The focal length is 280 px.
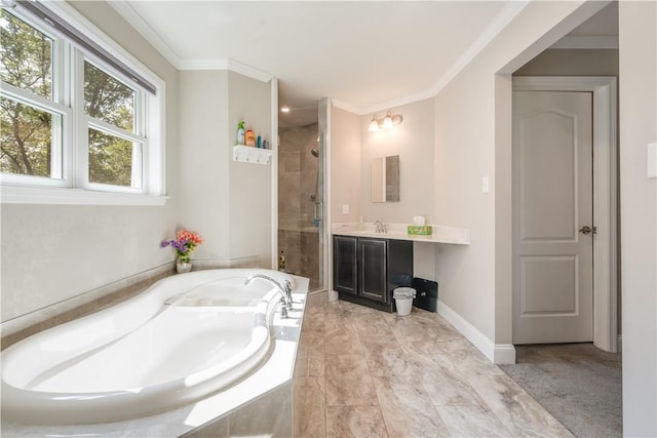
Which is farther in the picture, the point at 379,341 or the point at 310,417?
the point at 379,341

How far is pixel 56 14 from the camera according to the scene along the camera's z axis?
1372mm

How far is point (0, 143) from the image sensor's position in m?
1.20

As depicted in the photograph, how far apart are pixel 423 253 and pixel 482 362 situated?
4.42 ft

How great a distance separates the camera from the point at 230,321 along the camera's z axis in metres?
2.06

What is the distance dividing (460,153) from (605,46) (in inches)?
48.3

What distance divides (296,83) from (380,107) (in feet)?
3.73

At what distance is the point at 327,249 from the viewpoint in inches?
133

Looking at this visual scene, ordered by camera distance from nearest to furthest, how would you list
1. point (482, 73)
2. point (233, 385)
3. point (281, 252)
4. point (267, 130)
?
point (233, 385), point (482, 73), point (267, 130), point (281, 252)

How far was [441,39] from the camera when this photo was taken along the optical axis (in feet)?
7.14

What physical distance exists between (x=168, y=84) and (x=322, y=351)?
2.52 m

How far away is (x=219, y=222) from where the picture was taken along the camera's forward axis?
8.42 ft

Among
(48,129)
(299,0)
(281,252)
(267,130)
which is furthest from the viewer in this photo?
(281,252)

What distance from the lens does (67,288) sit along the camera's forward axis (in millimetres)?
1438

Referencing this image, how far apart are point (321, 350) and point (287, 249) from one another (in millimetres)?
2152

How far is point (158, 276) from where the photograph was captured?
2.21 metres

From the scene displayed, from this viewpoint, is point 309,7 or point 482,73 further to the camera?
point 482,73

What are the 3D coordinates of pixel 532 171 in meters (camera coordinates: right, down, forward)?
(1.61, -0.37, 2.24)

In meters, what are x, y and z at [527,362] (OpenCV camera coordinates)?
(1.42, 1.03, 2.03)

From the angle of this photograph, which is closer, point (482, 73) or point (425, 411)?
point (425, 411)

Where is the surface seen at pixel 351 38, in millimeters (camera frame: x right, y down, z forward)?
(176, -1374, 2156)

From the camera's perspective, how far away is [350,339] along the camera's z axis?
7.85 ft

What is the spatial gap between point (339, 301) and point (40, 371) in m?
2.66
